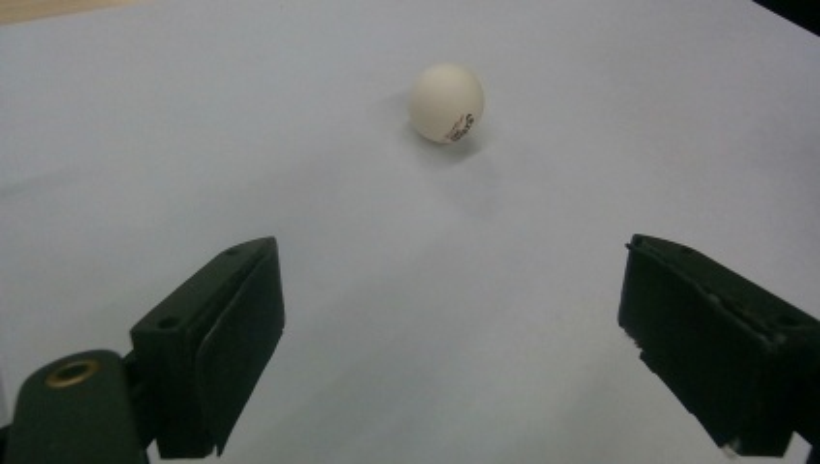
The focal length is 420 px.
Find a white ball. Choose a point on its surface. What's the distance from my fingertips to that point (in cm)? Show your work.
Where the fingertips would meet: at (446, 259), depth ≈ 11.4 cm
White ball: at (445, 109), depth ≈ 20.6 cm
Ahead = object depth - fingertip depth = 20.6 - 11.4 = 9.2 cm
Right of the fingertips ≈ 0.8 cm
Down from the fingertips ≈ -6.8 cm
Straight-line distance = sqrt(ahead^2 + right^2 + down^2) = sqrt(9.2^2 + 0.8^2 + (-6.8)^2) = 11.5 cm
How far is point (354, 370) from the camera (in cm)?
15.9
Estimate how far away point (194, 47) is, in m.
0.247
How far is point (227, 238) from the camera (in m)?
0.182
